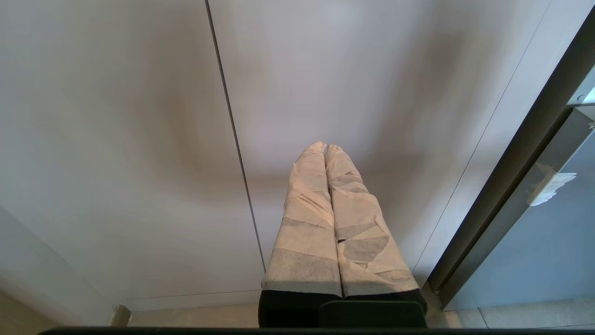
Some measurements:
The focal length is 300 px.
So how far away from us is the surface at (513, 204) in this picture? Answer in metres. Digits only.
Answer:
0.658
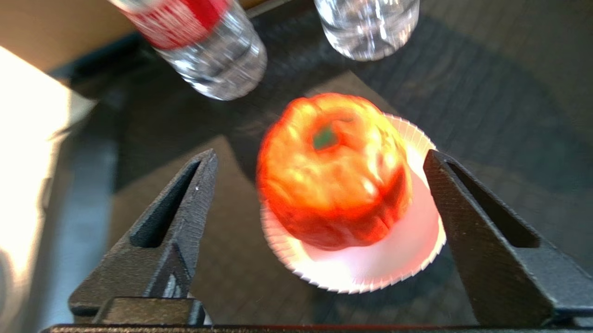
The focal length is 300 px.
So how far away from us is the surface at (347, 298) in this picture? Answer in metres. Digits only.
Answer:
0.158
